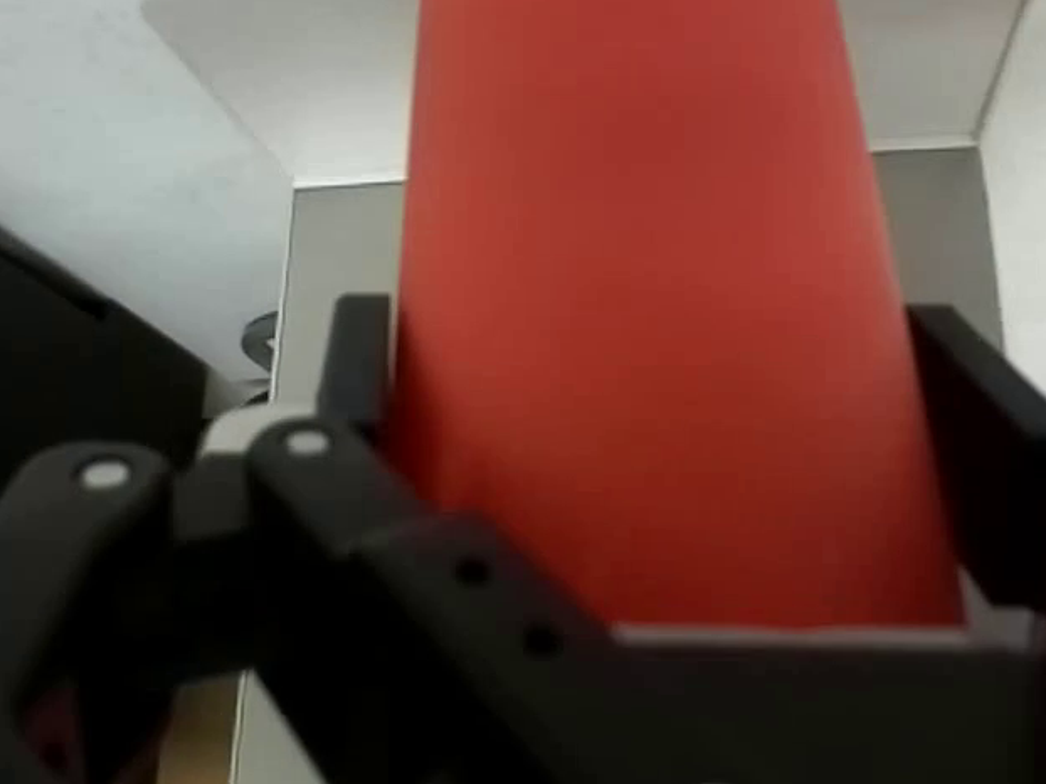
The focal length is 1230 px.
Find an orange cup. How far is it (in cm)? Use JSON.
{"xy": [633, 167], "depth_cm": 15.1}
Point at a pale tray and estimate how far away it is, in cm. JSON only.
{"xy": [939, 14], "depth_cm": 25.3}
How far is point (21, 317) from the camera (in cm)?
47.9
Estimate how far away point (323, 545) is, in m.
0.103
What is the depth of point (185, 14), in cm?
27.2
